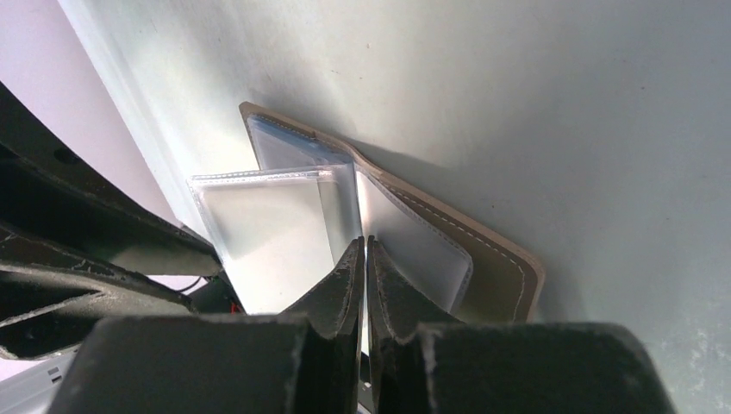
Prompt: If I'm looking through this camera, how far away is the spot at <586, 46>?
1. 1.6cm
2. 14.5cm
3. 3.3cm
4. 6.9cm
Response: 4

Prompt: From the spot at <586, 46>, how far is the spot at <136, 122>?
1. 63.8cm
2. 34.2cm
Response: 1

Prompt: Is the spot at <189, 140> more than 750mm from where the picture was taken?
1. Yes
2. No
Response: 2

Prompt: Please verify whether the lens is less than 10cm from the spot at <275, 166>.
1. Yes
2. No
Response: 2

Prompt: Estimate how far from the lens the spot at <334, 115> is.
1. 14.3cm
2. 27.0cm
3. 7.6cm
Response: 1

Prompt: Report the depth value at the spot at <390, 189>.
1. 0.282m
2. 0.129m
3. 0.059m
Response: 2

